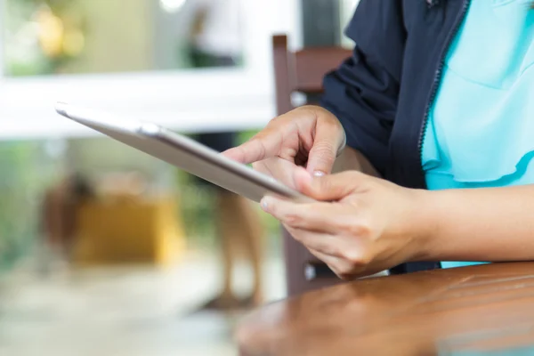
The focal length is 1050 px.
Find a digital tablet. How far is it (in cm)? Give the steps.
Pixel: (182, 154)
Edge pixels: (56, 104), (312, 200)
Apparent size = √((312 − 56)² + (200 − 104)²) = 273 px
Physical size ≈ 21.5 cm
Depth = focal length × physical size / apparent size = 1050 × 21.5 / 273 = 82.7 cm
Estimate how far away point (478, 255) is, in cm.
99.1
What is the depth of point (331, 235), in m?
0.93
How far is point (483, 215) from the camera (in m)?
0.98
